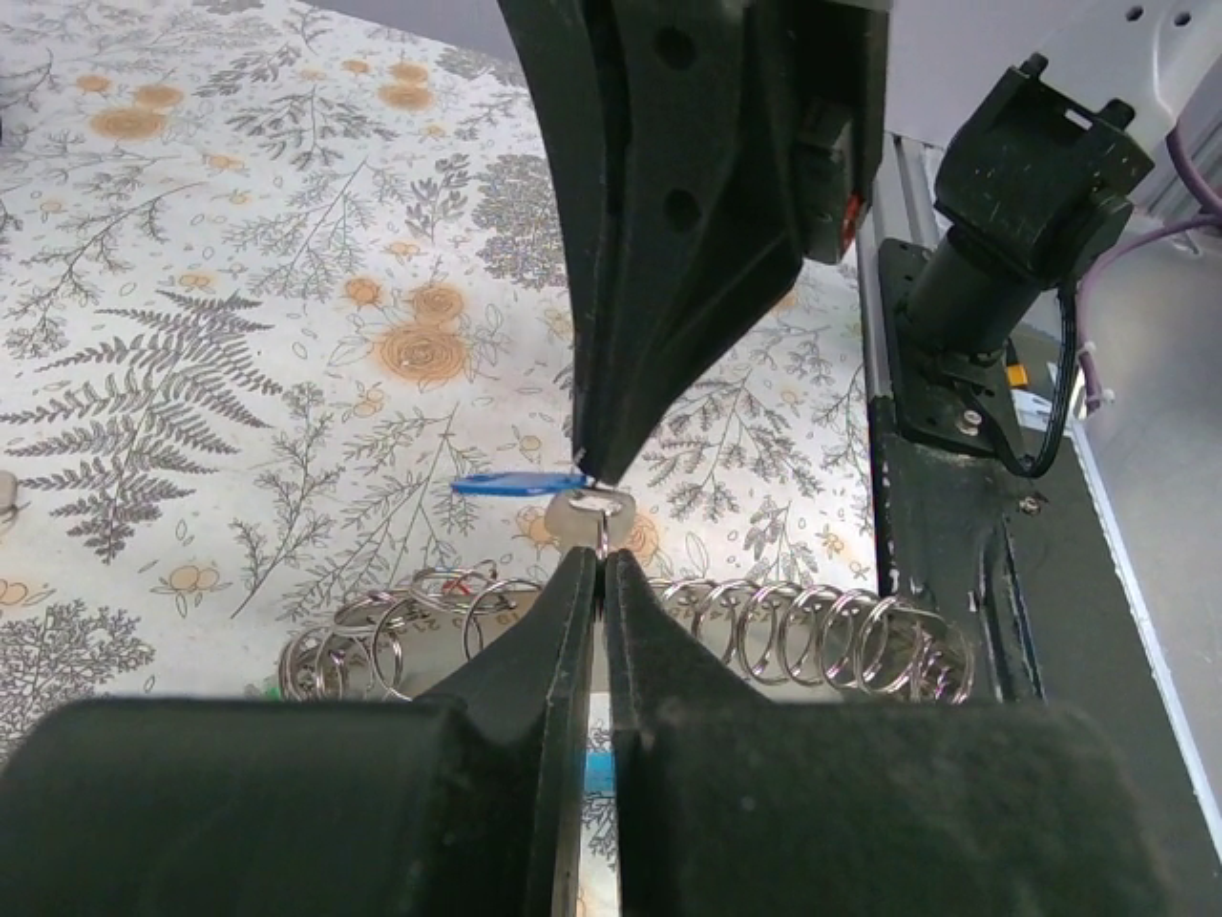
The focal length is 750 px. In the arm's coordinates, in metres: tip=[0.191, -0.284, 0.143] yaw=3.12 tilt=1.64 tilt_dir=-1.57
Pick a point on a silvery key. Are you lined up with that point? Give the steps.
Silvery key: at (589, 512)
Where the gripper would land, going straight down: (525, 797)
Gap right in the image: about 0.003 m
Gap up in the image: about 0.040 m
Image right, in the arm's axes = (cos(yaw), sin(yaw)) = (cos(3.12), sin(3.12)) = (-1.000, 0.022)
Image up, in the arm's axes = (-sin(yaw), cos(yaw)) = (-0.022, -1.000)
Move = gap right * image right + gap up * image up = 0.003 * (-1.000, 0.022) + 0.040 * (-0.022, -1.000) = (-0.004, -0.040) m
Target = tip + move = (0.191, -0.284) + (-0.004, -0.040) = (0.187, -0.324) m
Distance to move = sqrt((-0.004)^2 + (-0.040)^2) = 0.040 m
Lined up (within 0.02 m)? 0.040 >= 0.02, so no
